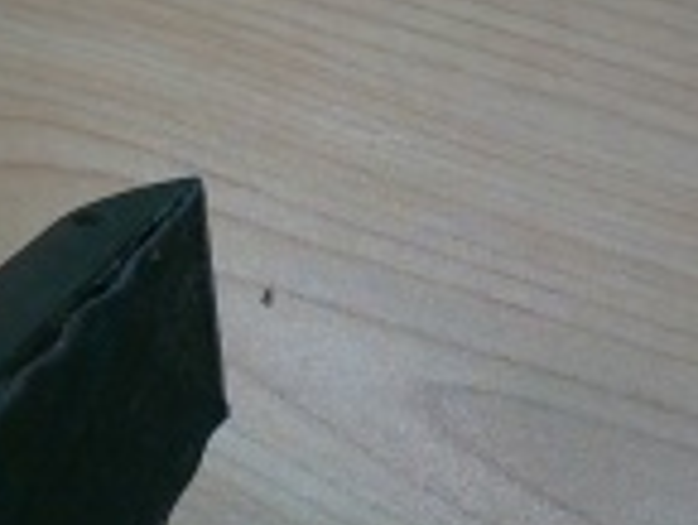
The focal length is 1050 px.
Operator: How far is the spot at 541,469 from me, looking through this camera in inches?
Robot: 5.1 inches
Operator: the depth at the spot at 89,137 in inches?
Robot: 6.6 inches
Operator: From the camera, how far is the spot at 373,291 in inches?
Robot: 5.7 inches
Operator: Which has the larger depth value, the spot at 666,108 or the spot at 204,26?
Robot: the spot at 204,26
Operator: Less than 10 inches from the camera: is that where the spot at 339,118 is?
Robot: yep
Operator: What's the distance to the spot at 16,166 from the camera position in inches?
Robot: 6.6 inches
Operator: Roughly how far is the spot at 89,137 from the spot at 339,118 in the actual scene in inches?
Robot: 1.5 inches
